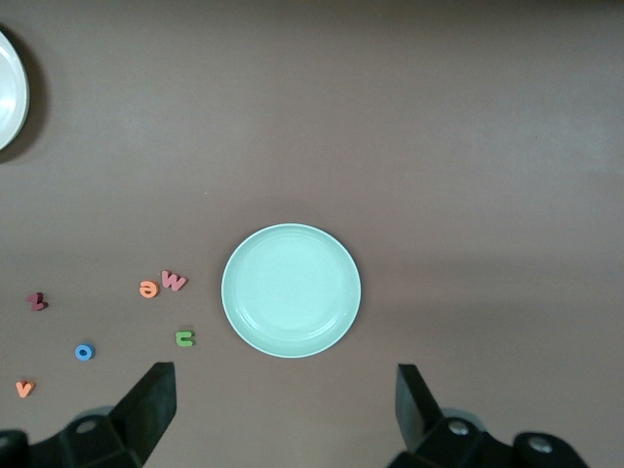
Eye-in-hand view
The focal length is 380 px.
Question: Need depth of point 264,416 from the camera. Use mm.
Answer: About 595 millimetres

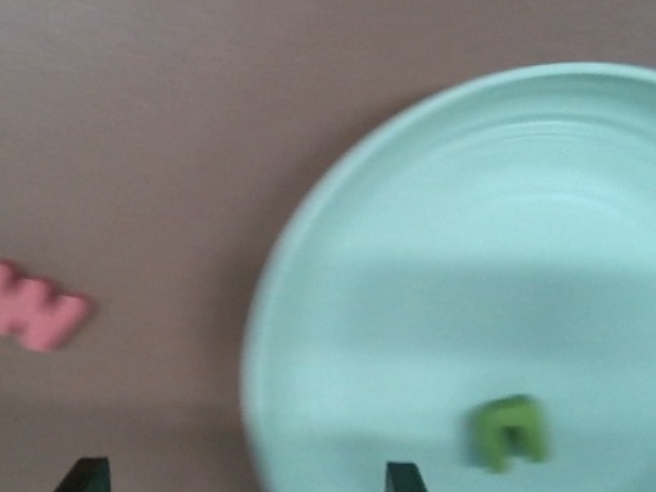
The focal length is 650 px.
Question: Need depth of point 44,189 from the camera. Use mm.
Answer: About 216 millimetres

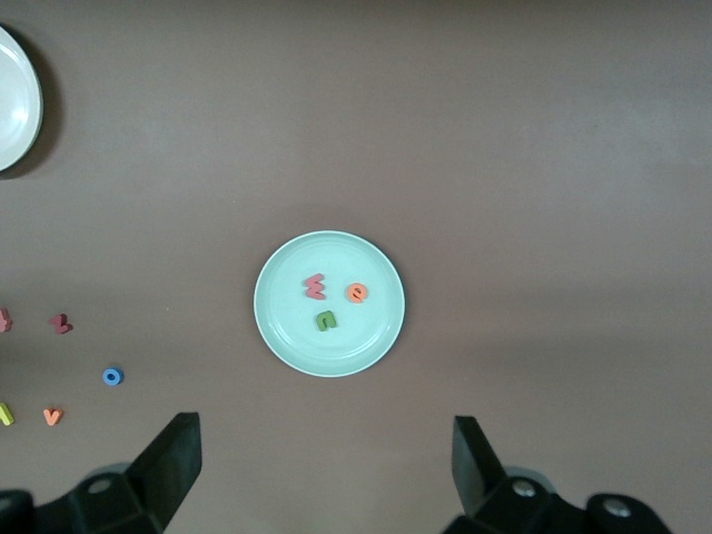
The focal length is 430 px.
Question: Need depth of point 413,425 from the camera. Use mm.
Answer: About 621 millimetres

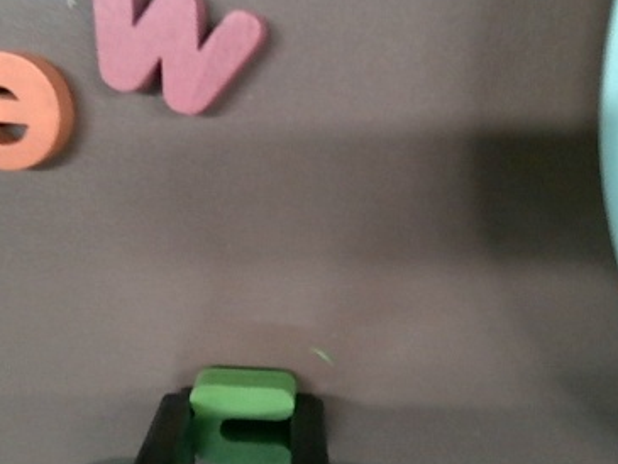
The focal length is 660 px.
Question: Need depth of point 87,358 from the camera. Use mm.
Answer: About 160 millimetres

